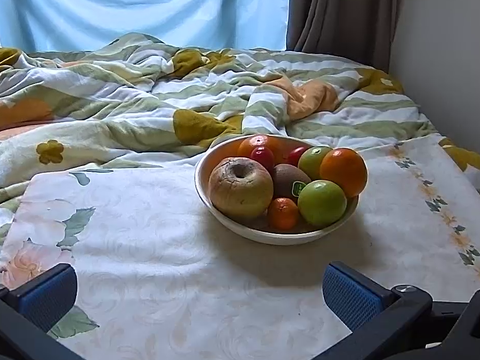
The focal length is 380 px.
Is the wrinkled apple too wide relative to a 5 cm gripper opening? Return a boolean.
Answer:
True
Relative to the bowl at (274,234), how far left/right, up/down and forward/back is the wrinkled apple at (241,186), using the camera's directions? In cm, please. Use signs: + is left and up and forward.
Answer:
[3.3, 4.8, 1.5]
